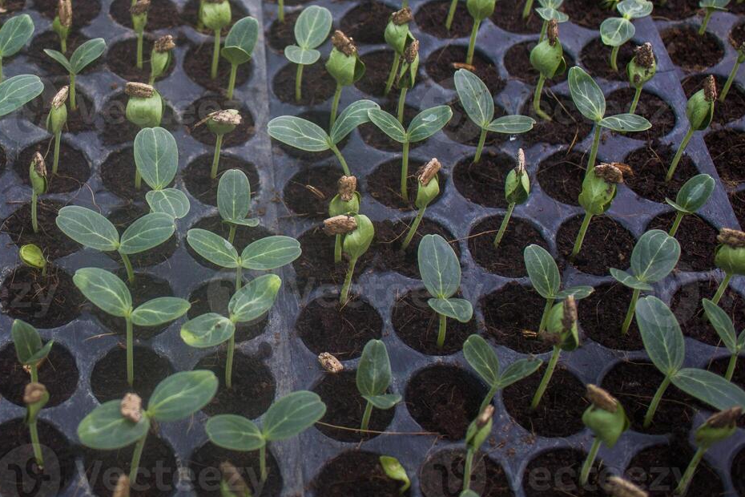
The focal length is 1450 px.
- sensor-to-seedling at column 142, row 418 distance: 22.2 inches.
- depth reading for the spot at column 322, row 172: 27.5 inches.
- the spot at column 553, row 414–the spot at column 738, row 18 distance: 10.7 inches.
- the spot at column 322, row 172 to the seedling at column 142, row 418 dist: 7.0 inches.
